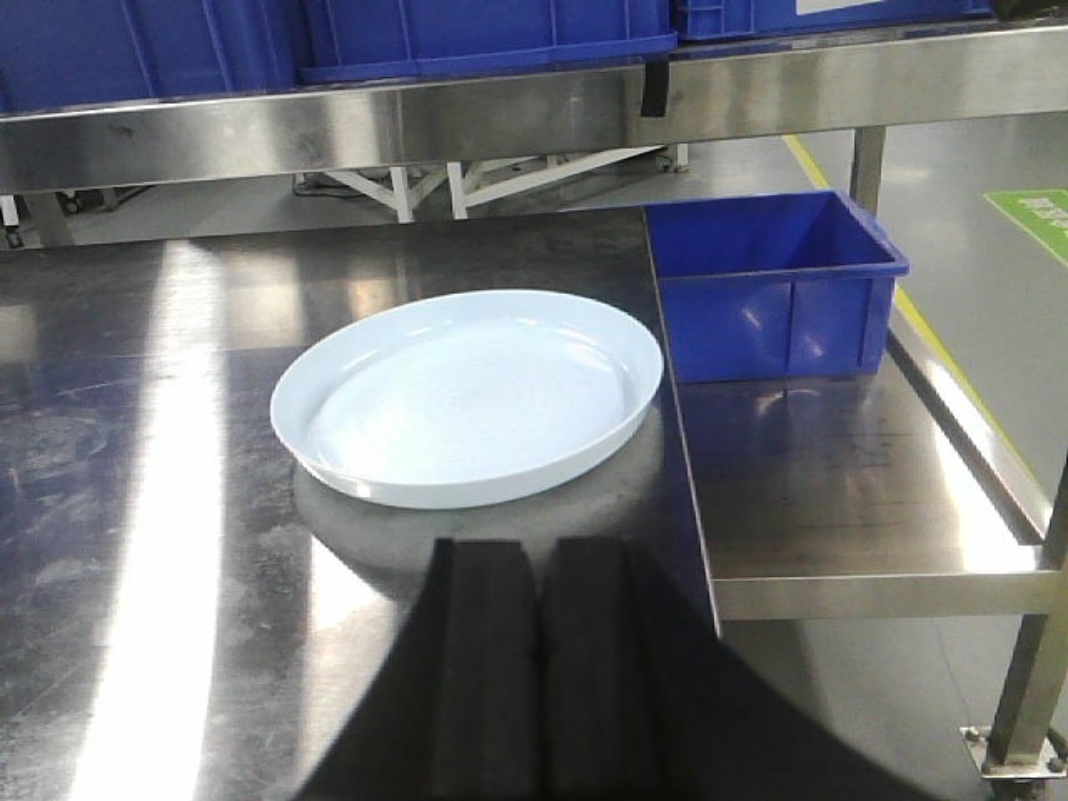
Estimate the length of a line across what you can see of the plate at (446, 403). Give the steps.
Actual size ≈ 17.3 cm
Endpoints: (280, 437), (661, 361)
Size in the image = √((661 − 280)² + (437 − 361)²) = 389 px
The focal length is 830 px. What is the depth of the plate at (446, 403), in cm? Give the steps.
Depth = focal length × actual size / size in the image = 830 × 17.3 / 389 = 36.9 cm
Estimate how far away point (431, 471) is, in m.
0.352
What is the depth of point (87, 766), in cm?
23.9
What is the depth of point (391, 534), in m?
0.319
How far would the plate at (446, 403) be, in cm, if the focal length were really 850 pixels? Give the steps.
Depth = focal length × actual size / size in the image = 850 × 17.3 / 389 = 37.8 cm
